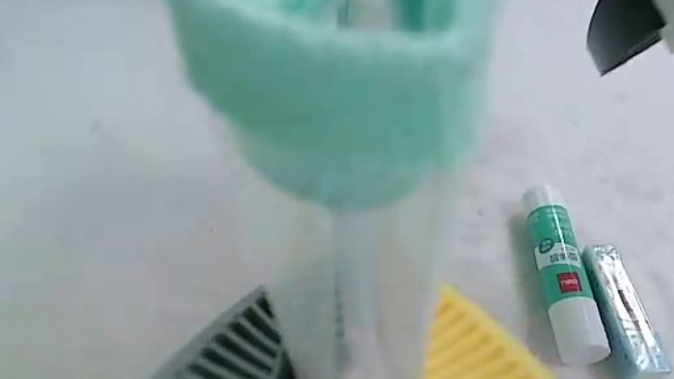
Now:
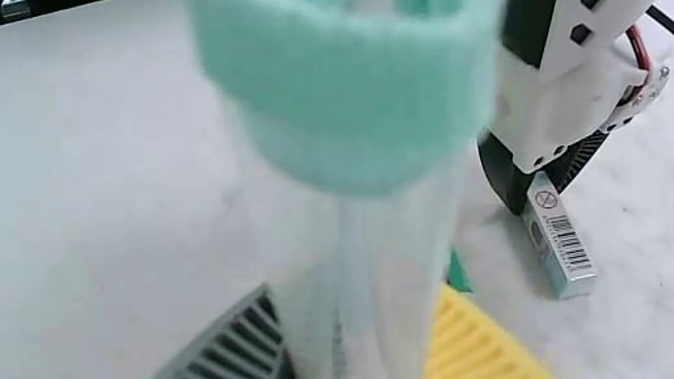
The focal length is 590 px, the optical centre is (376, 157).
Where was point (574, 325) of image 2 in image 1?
[671, 375]
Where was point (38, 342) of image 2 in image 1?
[143, 269]
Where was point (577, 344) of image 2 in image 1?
out of view
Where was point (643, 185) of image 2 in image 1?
out of view
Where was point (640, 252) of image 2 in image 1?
out of view
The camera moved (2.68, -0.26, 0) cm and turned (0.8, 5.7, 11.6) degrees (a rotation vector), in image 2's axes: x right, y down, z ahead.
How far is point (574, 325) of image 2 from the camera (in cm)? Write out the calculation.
Same point in image 1: (671, 375)
Lens distortion: small
Without the rotation = (671, 375) rotated by (-0.8, -5.7, -11.6) degrees = (639, 319)
Parallax in x = 639 − 574 = 65 px
Pixels from centre = 639 − 376 = 263 px
Depth = (focal length × move right − pixels from centre × move ahead) ÷ parallax = (590 × 2.68 − 263 × 0) ÷ 65 = (1581.2 − 0) ÷ 65 = 1581.2 ÷ 65 = 24.3 cm
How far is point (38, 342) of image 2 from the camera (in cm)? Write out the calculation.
Same point in image 1: (143, 269)
Lens distortion: small
Without the rotation = (143, 269) rotated by (-0.8, -5.7, -11.6) degrees = (102, 335)
Parallax in x = 102 − 38 = 64 px
Pixels from centre = 102 − 376 = -274 px
Depth = (focal length × move right − pixels from centre × move ahead) ÷ parallax = (590 × 2.68 − (-274) × 0) ÷ 64 = (1581.2 − 0) ÷ 64 = 1581.2 ÷ 64 = 24.7 cm
